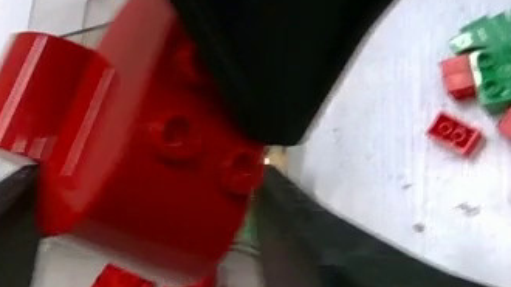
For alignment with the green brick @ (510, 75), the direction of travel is right.
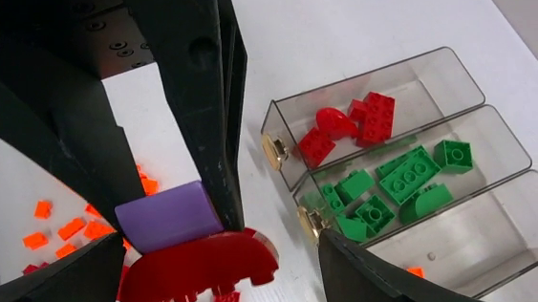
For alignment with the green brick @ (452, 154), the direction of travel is right.
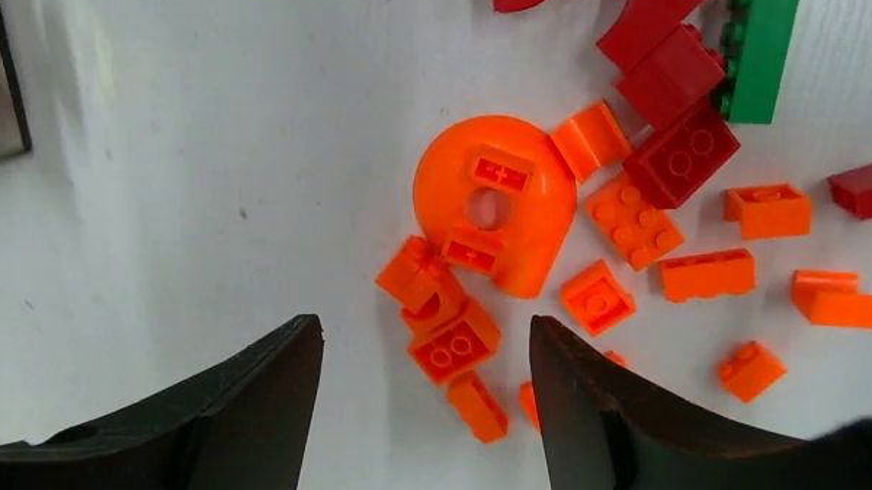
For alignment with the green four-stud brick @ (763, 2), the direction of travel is right.
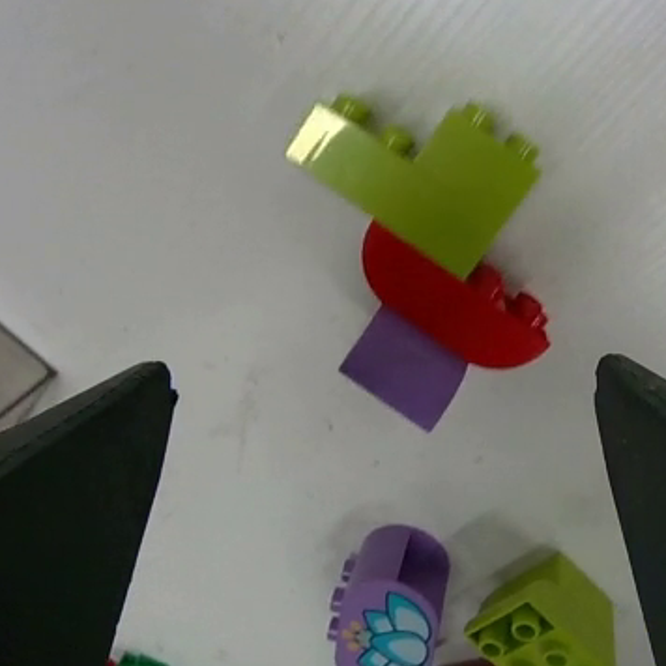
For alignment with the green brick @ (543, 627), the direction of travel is right.
